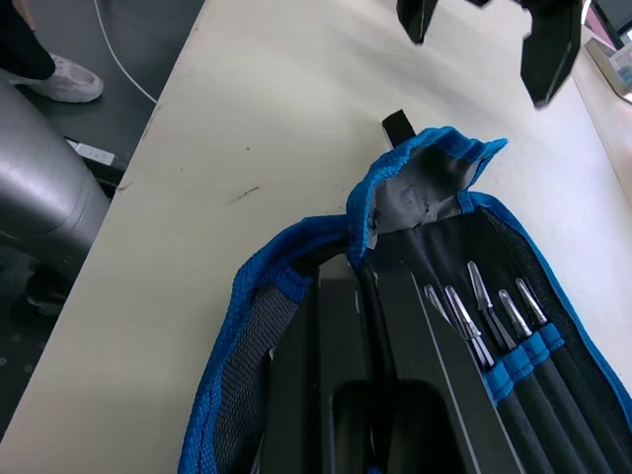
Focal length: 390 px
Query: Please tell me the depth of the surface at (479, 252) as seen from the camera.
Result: In camera coordinates, the surface at (479, 252) has a depth of 0.171 metres.
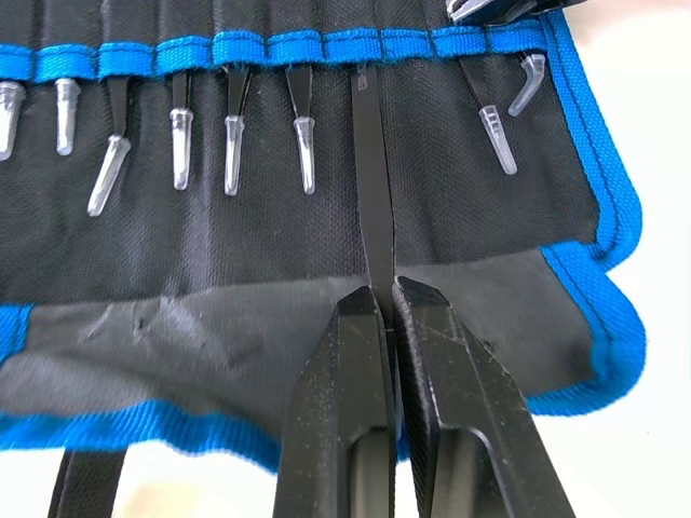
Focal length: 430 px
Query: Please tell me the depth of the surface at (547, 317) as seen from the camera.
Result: In camera coordinates, the surface at (547, 317) has a depth of 0.104 metres.
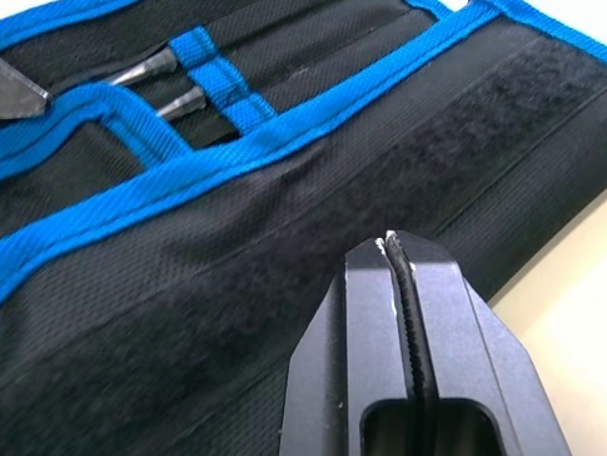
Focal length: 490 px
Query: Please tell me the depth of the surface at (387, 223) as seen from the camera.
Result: In camera coordinates, the surface at (387, 223) has a depth of 0.111 metres.
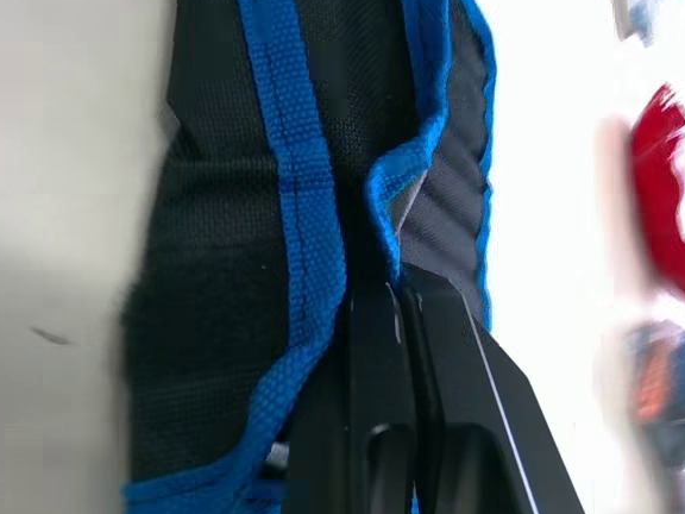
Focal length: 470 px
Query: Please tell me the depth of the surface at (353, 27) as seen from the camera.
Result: In camera coordinates, the surface at (353, 27) has a depth of 0.114 metres.
